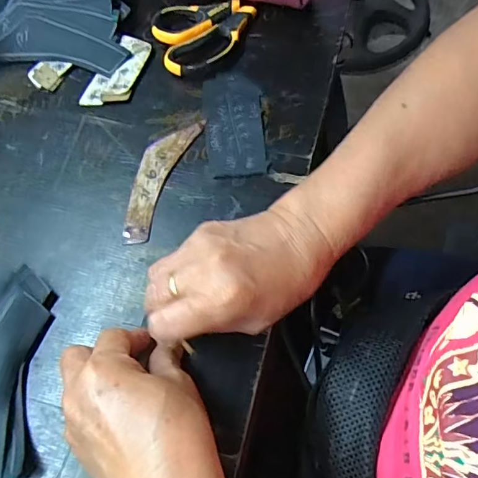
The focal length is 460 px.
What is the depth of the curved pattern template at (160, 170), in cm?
38.9
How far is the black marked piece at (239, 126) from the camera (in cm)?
40.9
